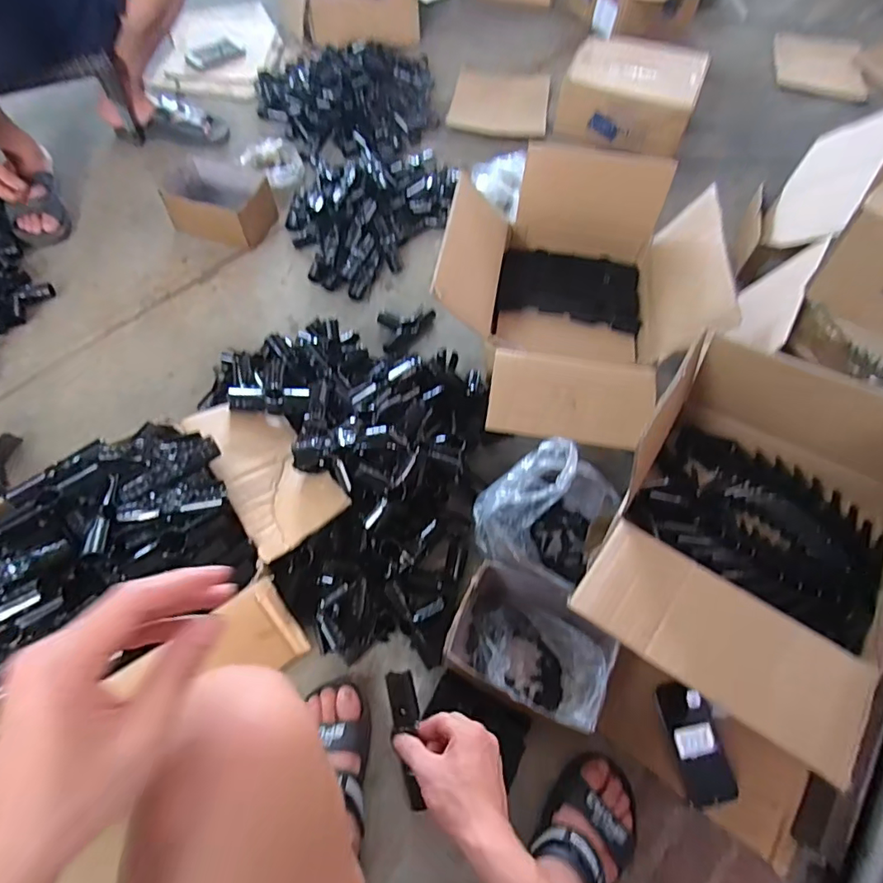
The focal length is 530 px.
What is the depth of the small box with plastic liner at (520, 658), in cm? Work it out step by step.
Opposite edges: (457, 610), (610, 678)
Actual size across the line of sight: about 22.8 cm
Apparent size = sqrt((610 - 457)^2 + (678 - 610)^2) = 167 px
Distance = focal length * actual size / apparent size = 530 * 22.8 / 167 = 72.4 cm
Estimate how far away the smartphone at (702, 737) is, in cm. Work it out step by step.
Opposite edges: (674, 681), (715, 806)
Actual size across the line of sight: about 17.6 cm
Apparent size = sqrt((715 - 674)^2 + (806 - 681)^2) = 132 px
Distance = focal length * actual size / apparent size = 530 * 17.6 / 132 = 70.7 cm
